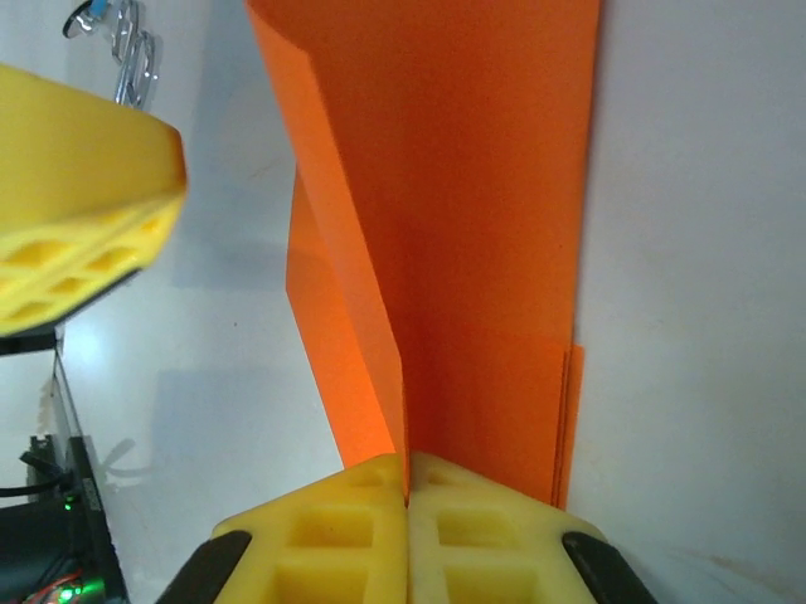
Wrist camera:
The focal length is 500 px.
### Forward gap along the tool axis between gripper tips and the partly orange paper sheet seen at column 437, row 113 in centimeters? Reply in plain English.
About 2.8 centimetres along the axis.

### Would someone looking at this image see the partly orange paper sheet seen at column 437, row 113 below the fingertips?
No.

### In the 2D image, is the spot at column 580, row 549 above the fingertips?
No.

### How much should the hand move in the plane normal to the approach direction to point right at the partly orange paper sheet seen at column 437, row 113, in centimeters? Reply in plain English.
Move the gripper 0.5 centimetres right and 6.2 centimetres up.

